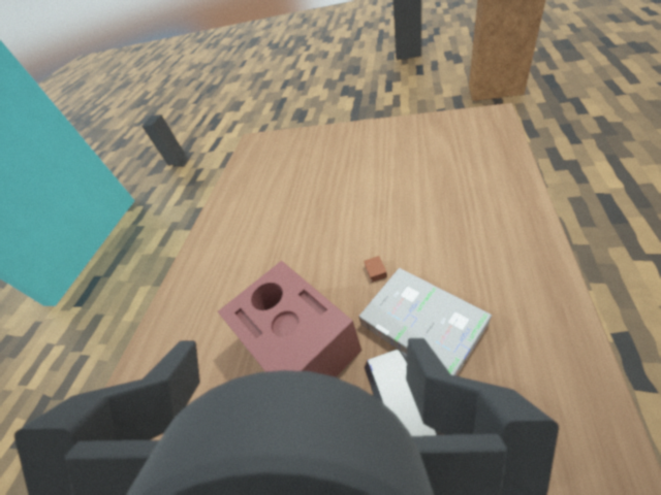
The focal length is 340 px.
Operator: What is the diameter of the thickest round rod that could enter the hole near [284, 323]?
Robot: 1.0 in
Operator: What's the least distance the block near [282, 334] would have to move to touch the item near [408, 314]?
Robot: 0.8 in
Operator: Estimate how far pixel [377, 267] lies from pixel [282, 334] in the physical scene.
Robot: 5.6 in
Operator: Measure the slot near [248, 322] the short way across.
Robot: 0.3 in
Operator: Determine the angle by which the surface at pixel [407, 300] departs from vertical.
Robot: 90 deg
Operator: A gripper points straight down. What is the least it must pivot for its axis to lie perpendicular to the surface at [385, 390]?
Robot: 5 deg
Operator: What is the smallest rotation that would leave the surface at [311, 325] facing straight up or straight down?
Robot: 0 deg
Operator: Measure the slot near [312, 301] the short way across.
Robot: 0.3 in
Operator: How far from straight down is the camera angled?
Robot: 43 deg
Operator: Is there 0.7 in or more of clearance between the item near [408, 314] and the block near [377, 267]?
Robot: nope
